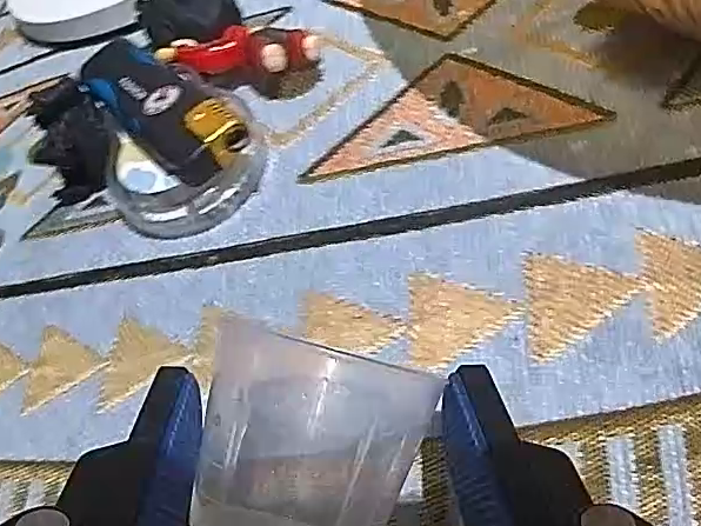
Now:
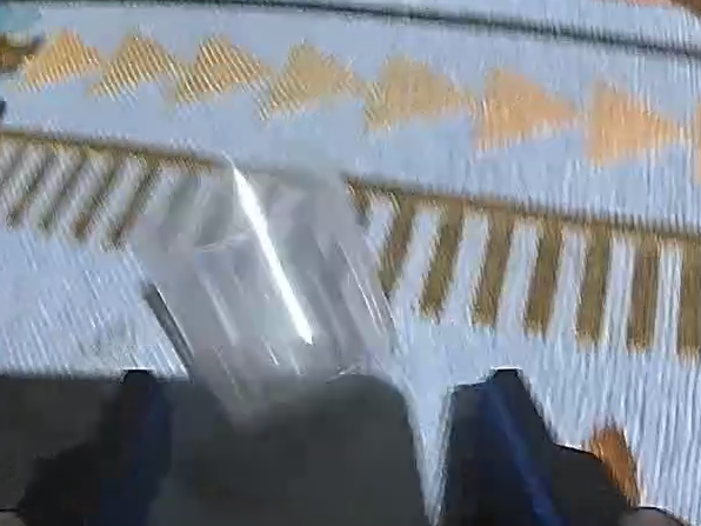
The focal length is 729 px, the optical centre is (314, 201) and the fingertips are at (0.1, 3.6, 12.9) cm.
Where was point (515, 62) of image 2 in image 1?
[326, 280]
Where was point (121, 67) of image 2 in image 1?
out of view
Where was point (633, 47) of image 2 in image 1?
[446, 218]
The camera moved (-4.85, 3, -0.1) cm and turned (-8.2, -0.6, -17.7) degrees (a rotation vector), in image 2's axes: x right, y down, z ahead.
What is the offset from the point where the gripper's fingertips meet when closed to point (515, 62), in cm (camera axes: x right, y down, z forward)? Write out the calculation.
In image 1: (326, 280)
Lens distortion: small
Corrected for the turn = (326, 280) rotated by (8.2, 0.6, 17.7) degrees = (325, 178)
Disparity in x = 325 − 515 = -190 px
Pixels from centre = 325 − 314 = 11 px
Depth = (focal length × move right − pixels from centre × move ahead) / disparity = (729 × (-4.85) − 11 × (-0.1)) / (-190) = (-3535.65 − (-1.1)) / (-190) = -3534.55 / (-190) = 18.6 cm
Right of the camera ≈ 5.3 cm
Down from the camera ≈ -3.7 cm
From the fingertips = (right, down, depth) − fingertips = (5.3, -3.7, 18.6) − (0.1, 3.6, 12.9) = (5.2, -7.3, 5.7) cm
Is that point where the fingertips would close? no
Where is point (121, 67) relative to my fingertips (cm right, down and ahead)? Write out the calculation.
In image 1: out of view, so can't triangulate
Estimated depth ≈ 20.0 cm
Right of the camera ≈ -5.5 cm
Down from the camera ≈ -3.8 cm
From the fingertips = (right, down, depth) − fingertips = (-5.5, -3.8, 20.0) − (0.1, 3.6, 12.9) = (-5.6, -7.4, 7.1) cm
Is that point where the fingertips would close? no
